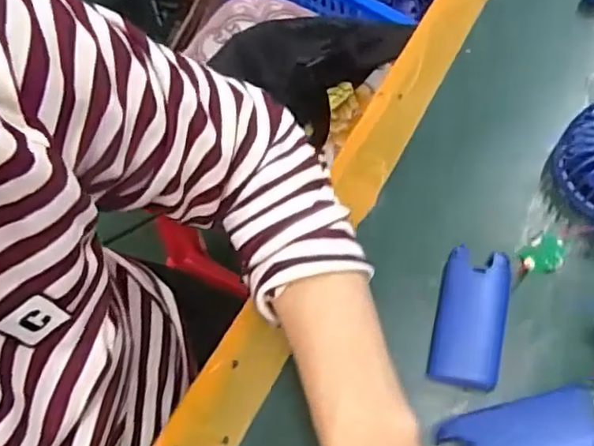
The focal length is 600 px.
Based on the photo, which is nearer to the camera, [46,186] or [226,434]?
[46,186]

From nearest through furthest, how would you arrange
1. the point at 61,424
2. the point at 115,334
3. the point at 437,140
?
1. the point at 61,424
2. the point at 115,334
3. the point at 437,140

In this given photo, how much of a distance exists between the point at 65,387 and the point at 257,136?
0.162 m

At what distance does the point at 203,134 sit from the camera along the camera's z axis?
0.314 m

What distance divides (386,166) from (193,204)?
6.36 inches

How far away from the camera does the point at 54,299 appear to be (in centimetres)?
26.9

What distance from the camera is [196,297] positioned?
55.7cm

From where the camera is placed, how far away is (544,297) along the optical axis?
0.407 meters

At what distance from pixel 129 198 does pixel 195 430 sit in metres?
0.158

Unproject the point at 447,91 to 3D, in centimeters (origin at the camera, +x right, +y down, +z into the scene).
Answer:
(14.2, -12.4, 55.0)

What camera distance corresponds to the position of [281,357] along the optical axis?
0.398 m

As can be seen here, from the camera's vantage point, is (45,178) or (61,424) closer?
(45,178)

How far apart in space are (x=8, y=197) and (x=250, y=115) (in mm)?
152

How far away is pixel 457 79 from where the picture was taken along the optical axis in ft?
1.787

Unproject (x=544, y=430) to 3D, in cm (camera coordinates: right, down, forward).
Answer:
(14.4, 12.1, 34.0)

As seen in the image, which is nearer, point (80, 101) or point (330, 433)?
point (80, 101)

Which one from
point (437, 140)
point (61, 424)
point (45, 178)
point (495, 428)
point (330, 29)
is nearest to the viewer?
point (45, 178)

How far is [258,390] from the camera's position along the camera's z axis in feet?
1.289

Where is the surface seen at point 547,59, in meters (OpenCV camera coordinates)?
(0.218, -0.142, 0.500)

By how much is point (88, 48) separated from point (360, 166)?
240 millimetres

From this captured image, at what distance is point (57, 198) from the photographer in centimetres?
24.4

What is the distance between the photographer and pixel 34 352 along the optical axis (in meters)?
0.281

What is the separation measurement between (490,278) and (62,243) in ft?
0.854
